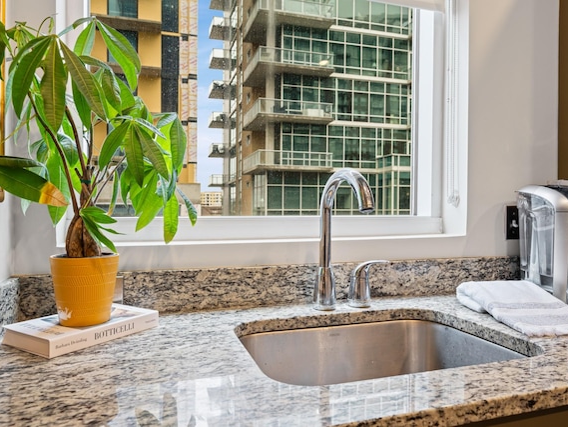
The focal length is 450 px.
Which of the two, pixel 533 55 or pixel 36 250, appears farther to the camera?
pixel 533 55

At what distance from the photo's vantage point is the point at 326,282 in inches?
42.7

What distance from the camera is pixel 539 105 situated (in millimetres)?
1408

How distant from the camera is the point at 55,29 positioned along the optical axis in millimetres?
1017

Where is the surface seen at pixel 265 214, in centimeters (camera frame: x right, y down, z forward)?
(-6, 0, 130)

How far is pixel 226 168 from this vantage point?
4.20 feet

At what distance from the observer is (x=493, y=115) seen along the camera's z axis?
1.36m

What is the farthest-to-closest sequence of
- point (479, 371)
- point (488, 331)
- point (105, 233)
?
point (105, 233)
point (488, 331)
point (479, 371)

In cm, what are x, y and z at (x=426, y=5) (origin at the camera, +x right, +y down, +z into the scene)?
(44, -64, 138)

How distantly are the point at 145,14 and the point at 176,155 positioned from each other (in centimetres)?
60

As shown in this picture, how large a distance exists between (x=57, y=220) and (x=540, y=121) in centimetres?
139

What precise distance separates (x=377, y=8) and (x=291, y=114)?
1.50ft

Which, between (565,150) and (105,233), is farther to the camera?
(565,150)

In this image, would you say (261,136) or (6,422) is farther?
(261,136)

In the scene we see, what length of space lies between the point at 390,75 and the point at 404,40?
0.13m

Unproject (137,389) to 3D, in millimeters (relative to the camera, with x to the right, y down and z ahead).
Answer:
(-202, 241, 612)

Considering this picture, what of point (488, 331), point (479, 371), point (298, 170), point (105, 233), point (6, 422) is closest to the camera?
point (6, 422)

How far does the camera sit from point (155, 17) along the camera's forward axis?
1.21 m

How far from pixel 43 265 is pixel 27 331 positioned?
252mm

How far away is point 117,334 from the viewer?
0.83m

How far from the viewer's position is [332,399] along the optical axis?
585 mm

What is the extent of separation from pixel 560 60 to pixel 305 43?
866 mm

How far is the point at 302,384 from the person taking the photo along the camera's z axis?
1.02 metres
